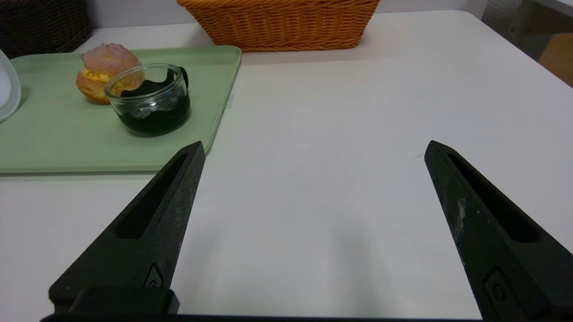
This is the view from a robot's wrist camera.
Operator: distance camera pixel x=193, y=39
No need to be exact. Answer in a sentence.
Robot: The distance between the camera and pixel x=193, y=39 comes out to 513 mm.
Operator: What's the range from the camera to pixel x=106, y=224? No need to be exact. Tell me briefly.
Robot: Pixel x=106, y=224 is at a depth of 229 mm.
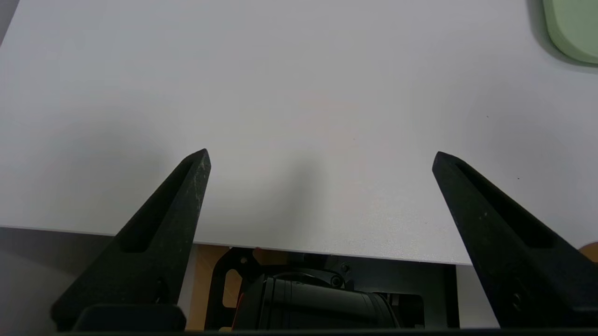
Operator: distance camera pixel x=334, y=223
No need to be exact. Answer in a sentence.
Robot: The distance between the camera and pixel x=334, y=223 comes out to 199 mm.
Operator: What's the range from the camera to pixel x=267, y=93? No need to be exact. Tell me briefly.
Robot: Pixel x=267, y=93 is at a depth of 221 mm.
